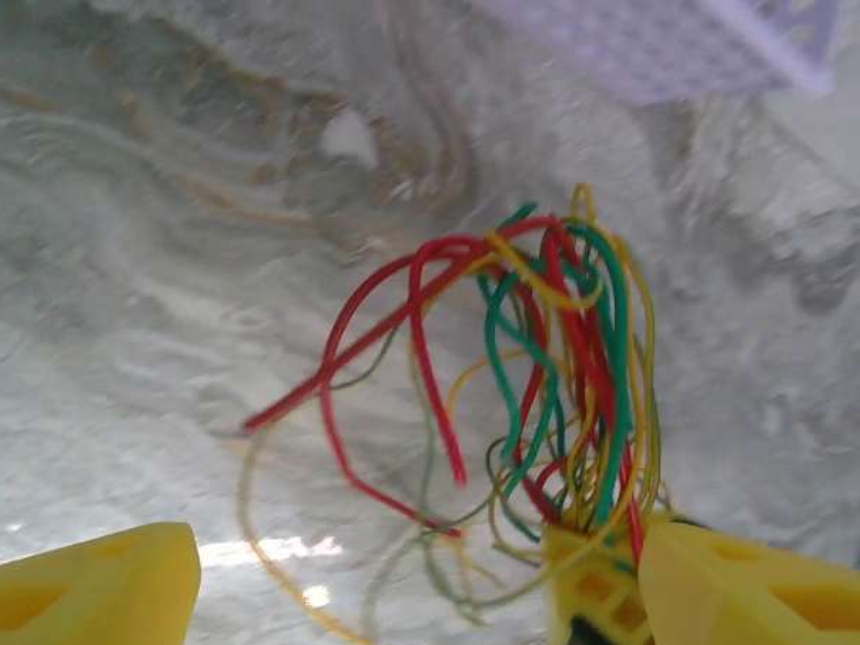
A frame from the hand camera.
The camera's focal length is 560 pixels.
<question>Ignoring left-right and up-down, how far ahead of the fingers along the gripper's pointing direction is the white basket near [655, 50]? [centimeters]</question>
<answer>The approach depth from the fingertips to the white basket is about 16.7 cm.</answer>
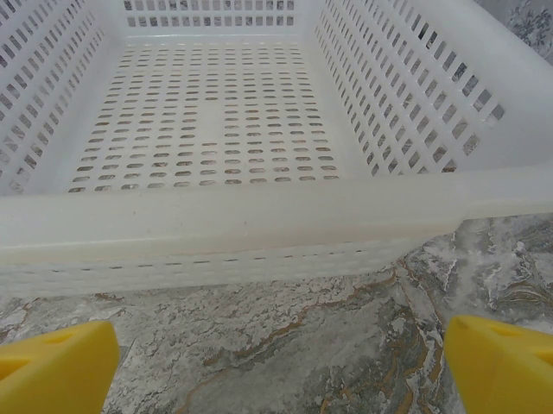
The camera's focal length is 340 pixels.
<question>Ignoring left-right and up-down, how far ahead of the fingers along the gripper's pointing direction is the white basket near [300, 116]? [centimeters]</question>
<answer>The approach depth from the fingertips to the white basket is about 19.8 cm.</answer>
